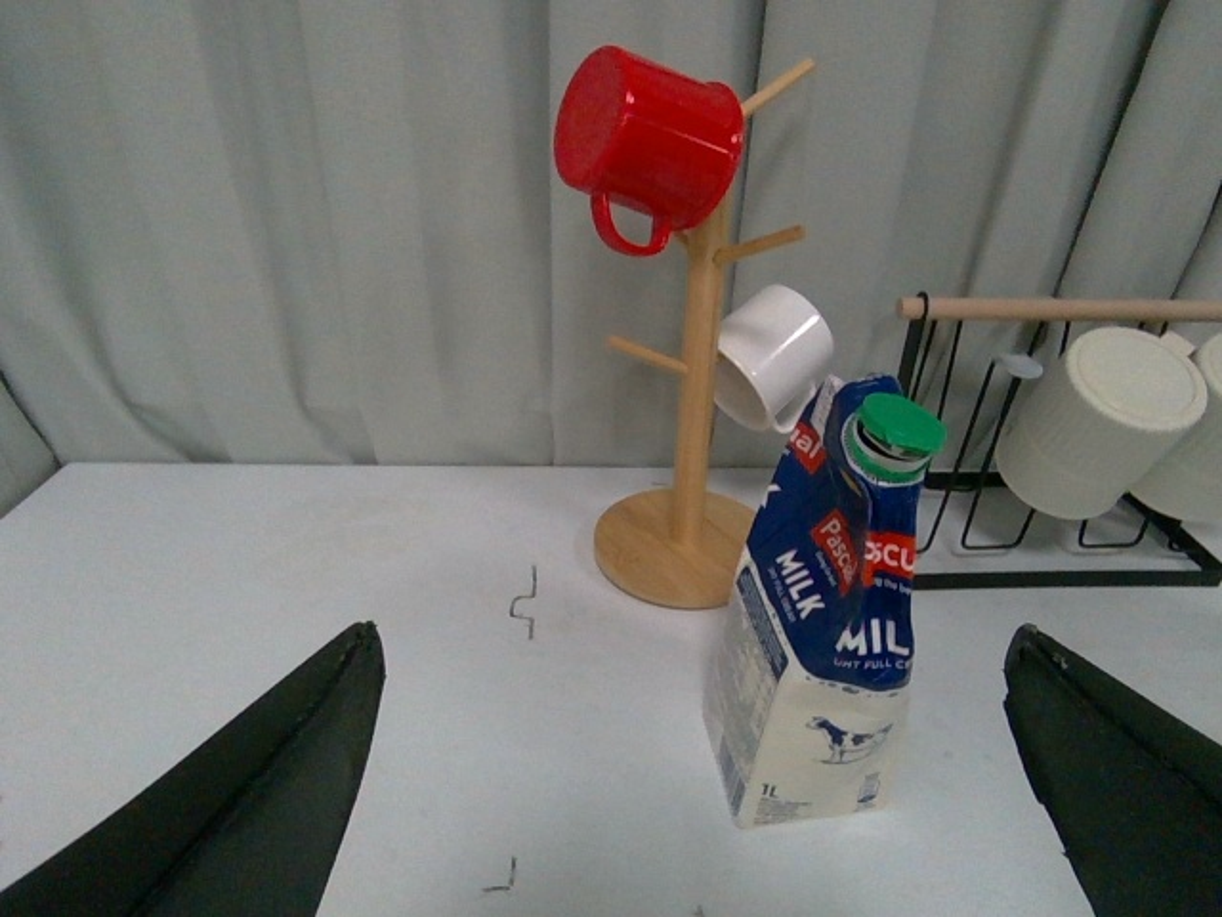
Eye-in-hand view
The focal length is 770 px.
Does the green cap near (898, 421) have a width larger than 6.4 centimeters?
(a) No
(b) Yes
a

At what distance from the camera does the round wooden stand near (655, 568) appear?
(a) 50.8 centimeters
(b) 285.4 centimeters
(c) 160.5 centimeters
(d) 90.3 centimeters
a

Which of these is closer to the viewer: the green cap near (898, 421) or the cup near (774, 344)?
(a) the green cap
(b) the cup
a

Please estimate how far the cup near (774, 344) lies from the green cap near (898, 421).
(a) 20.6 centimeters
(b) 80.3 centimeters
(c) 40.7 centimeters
a

